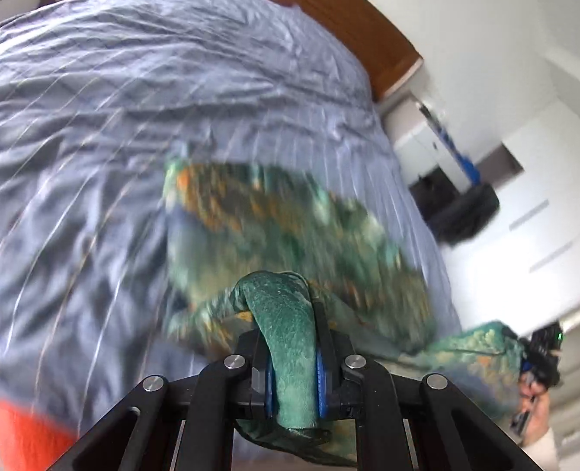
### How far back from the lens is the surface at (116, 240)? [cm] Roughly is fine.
I'd say 24 cm.

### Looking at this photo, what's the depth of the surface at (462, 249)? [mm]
Depth: 2150 mm.

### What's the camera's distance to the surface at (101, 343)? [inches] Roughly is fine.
The camera is 7 in from the surface at (101, 343).

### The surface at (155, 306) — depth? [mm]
Around 243 mm.

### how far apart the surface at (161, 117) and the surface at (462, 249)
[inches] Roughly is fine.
My estimate is 102 in.

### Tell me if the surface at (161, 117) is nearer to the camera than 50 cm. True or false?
True

